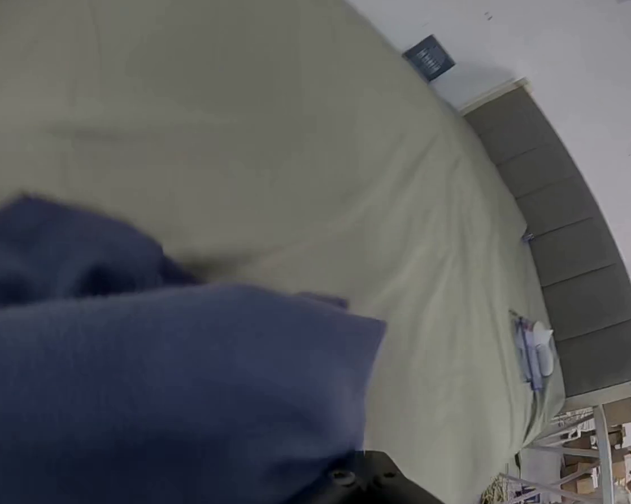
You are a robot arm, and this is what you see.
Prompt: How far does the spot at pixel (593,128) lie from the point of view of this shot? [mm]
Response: approximately 1190 millimeters

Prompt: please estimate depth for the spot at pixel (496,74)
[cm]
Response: approximately 105.1 centimeters

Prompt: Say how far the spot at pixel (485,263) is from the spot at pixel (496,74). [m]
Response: approximately 1.062 meters

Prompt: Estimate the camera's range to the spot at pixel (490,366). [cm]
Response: approximately 32.5 centimeters

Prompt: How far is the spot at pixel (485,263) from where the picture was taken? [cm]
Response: approximately 45.4 centimeters

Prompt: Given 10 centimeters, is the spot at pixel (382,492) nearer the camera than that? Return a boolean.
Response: true

